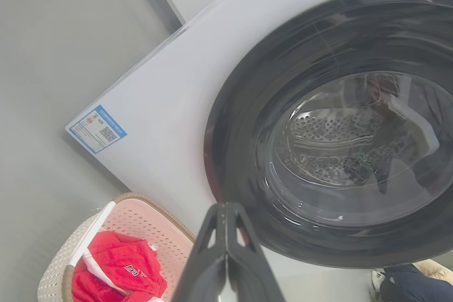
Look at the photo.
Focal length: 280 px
Side to side, the width of the blue-bordered label at <97, 129> is about 65 mm.
The distance from the camera to the blue-bordered label at <97, 129> is 513 mm.
From the look of it, the laundry basket at <134, 216> is 531 mm from the camera.
